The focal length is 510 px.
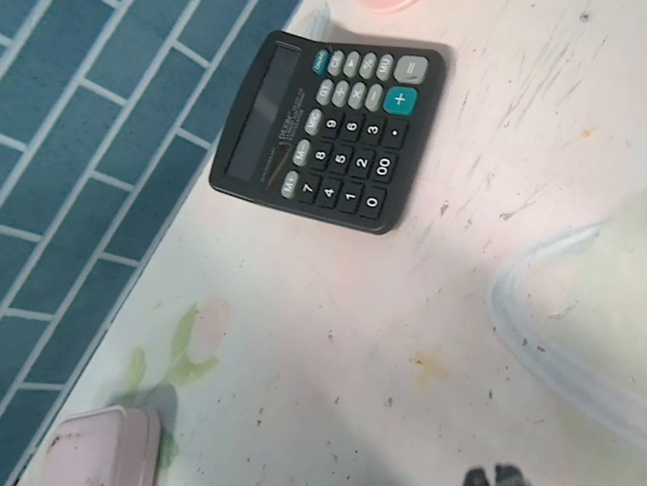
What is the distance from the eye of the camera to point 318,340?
341 millimetres

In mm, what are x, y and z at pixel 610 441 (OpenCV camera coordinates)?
(124, 82, 205)

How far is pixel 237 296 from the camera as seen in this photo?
1.333ft

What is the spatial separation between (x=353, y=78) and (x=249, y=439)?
226 millimetres

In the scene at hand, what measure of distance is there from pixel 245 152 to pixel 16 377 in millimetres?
318

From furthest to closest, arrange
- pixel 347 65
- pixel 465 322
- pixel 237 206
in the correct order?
1. pixel 237 206
2. pixel 347 65
3. pixel 465 322

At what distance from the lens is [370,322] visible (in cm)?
31.5

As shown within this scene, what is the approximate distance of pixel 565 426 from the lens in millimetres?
220

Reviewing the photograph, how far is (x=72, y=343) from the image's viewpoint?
579 millimetres

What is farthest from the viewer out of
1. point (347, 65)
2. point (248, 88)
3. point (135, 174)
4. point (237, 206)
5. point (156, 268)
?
point (135, 174)

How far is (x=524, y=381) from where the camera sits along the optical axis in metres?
0.239

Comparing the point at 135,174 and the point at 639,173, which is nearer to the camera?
the point at 639,173

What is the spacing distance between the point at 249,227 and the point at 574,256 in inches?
9.99

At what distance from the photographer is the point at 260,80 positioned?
390 mm

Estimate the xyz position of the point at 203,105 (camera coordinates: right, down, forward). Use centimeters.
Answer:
(-10.6, -12.3, 53.5)

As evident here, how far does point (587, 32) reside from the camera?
262mm

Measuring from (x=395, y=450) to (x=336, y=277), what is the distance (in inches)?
4.23

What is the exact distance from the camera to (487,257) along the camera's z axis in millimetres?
271

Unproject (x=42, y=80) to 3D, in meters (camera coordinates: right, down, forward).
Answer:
(-0.203, -0.118, 0.465)

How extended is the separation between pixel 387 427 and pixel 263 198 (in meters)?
0.165

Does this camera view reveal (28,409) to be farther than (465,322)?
Yes

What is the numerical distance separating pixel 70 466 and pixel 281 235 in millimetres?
195
